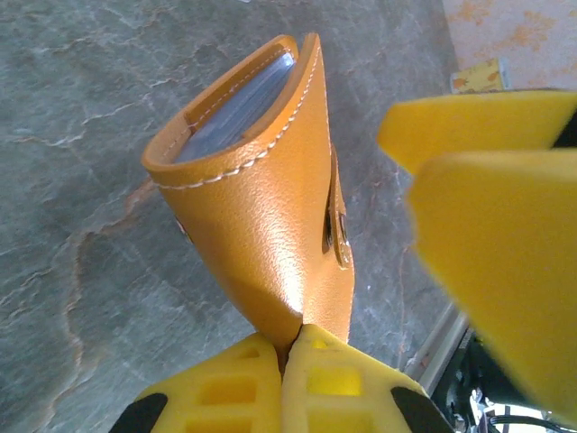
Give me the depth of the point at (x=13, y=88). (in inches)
about 4.4 inches
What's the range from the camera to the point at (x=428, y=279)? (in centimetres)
about 33.1 centimetres
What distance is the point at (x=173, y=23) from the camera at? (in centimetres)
about 16.3 centimetres
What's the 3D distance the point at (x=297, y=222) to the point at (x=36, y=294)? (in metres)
about 0.088 metres
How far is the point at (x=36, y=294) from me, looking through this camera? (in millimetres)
about 108 millimetres
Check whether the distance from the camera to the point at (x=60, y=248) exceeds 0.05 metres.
yes
